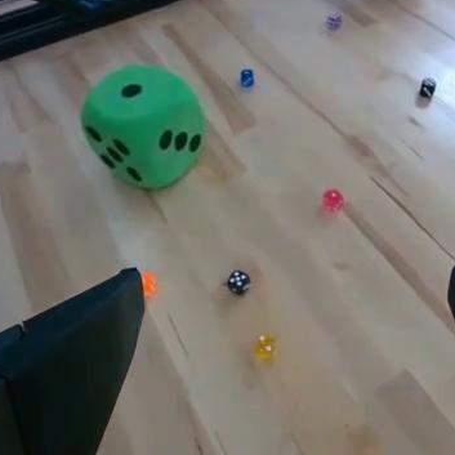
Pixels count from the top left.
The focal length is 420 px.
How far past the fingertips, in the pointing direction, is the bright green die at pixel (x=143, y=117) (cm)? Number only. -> 23.8
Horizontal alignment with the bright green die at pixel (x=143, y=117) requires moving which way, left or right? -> left
